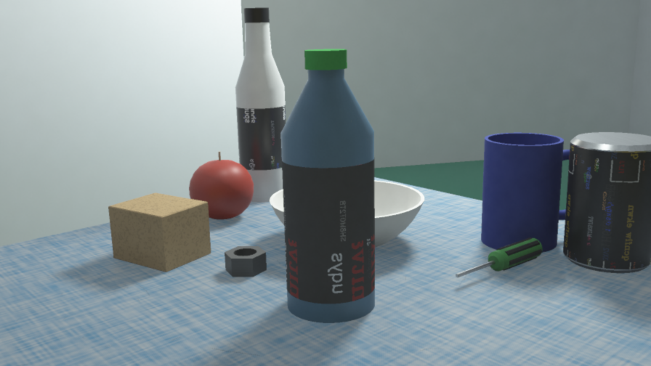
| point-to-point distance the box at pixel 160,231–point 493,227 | 12.1 inches |
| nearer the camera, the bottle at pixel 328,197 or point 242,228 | the bottle at pixel 328,197 |
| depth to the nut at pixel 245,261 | 22.1 inches |
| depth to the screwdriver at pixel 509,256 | 22.0 inches |
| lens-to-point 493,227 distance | 24.3 inches |
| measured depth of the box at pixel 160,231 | 22.5 inches |
